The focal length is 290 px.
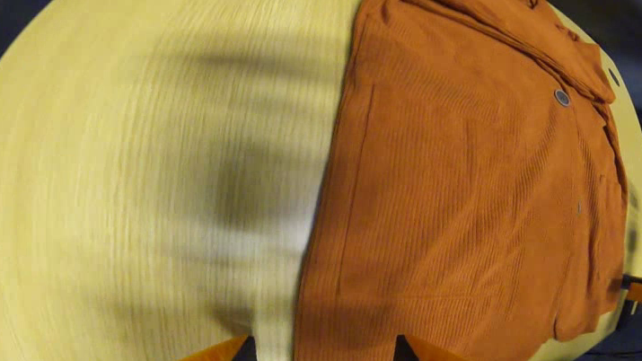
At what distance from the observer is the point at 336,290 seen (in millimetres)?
159

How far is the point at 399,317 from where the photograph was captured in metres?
0.163

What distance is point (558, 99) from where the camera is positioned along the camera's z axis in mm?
227

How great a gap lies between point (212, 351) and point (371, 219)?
0.121m

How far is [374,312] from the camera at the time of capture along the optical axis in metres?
0.161

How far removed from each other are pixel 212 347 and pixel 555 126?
0.351 m

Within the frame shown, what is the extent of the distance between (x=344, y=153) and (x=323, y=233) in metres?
0.055

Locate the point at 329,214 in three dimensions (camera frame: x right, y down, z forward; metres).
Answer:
(0.005, 0.022, 0.165)

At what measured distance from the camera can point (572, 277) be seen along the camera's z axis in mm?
207

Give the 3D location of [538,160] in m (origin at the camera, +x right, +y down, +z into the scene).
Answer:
(0.193, -0.030, 0.205)

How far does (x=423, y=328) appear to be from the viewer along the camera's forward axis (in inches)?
6.50

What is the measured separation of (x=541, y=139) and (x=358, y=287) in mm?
229

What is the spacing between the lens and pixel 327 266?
6.28 inches

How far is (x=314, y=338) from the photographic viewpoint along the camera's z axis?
0.153 meters

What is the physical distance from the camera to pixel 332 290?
159 mm

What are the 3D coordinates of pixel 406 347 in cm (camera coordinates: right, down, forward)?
(4.2, 9.2, 11.4)

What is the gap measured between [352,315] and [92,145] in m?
0.206
